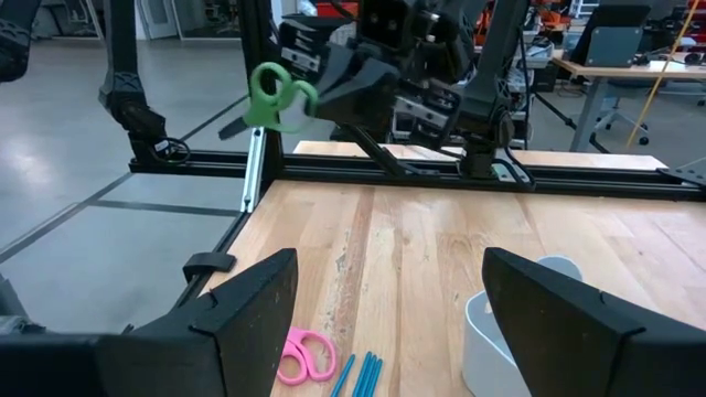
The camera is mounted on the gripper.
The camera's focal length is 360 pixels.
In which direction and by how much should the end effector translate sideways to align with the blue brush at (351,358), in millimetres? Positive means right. -15
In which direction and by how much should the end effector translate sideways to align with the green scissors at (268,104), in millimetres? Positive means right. -74
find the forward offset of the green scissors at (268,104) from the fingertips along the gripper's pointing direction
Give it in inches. 7
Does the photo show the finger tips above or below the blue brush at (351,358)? above
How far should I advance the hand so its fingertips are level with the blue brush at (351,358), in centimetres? 17
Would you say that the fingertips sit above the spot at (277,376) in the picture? yes
